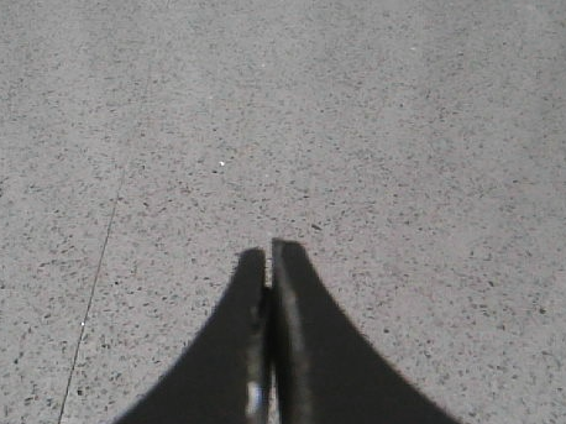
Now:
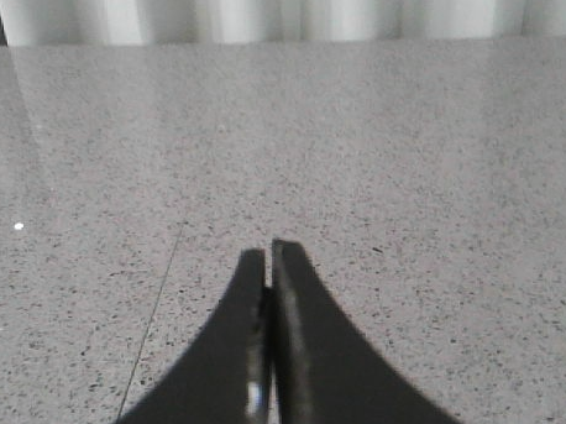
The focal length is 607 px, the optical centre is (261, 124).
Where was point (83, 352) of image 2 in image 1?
[16, 360]
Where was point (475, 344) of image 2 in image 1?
[406, 333]
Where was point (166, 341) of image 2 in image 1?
[102, 344]
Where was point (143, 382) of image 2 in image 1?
[80, 392]
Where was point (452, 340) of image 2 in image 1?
[385, 330]
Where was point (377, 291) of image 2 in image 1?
hidden
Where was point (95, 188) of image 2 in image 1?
[20, 156]
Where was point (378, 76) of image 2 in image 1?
[321, 9]
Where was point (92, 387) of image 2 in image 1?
[27, 401]
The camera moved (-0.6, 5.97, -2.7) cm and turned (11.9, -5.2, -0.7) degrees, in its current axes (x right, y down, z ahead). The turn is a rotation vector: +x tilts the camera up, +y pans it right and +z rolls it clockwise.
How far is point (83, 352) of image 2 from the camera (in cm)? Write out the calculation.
In image 1: (16, 360)
Lens distortion: small
Without the rotation = (16, 360) rotated by (-11.9, 5.2, 0.7) degrees = (51, 506)
Disparity in y = 506 - 352 = 154 px
Pixels from centre = 506 - 124 = 382 px
Depth = (focal length · move down - pixels from centre · move ahead) / disparity = (607 · 5.97 - 382 · (-2.7)) / 154 = (3623.79 - (-1031.4)) / 154 = 4655.19 / 154 = 30.2 cm
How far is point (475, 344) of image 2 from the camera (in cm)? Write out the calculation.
In image 1: (406, 333)
Lens distortion: small
Without the rotation = (406, 333) rotated by (-11.9, 5.2, 0.7) degrees = (481, 498)
Disparity in y = 498 - 344 = 154 px
Pixels from centre = 498 - 124 = 374 px
Depth = (focal length · move down - pixels from centre · move ahead) / disparity = (607 · 5.97 - 374 · (-2.7)) / 154 = (3623.79 - (-1009.8)) / 154 = 4633.59 / 154 = 30.1 cm
